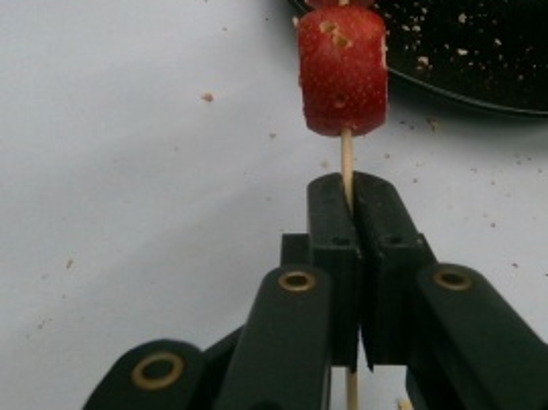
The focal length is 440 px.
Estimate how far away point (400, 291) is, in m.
0.08
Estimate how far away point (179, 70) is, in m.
0.19
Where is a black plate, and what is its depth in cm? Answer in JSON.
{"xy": [526, 27], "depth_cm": 23.6}
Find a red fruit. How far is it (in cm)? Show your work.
Location: (339, 31)
Edges: (339, 6), (345, 126)
Apparent size = sqrt((345 - 339)^2 + (126 - 6)^2) = 120 px
True size: about 2.5 cm
Distance = focal length * true size / apparent size = 440 * 2.5 / 120 = 9.2 cm
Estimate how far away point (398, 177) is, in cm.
17.2
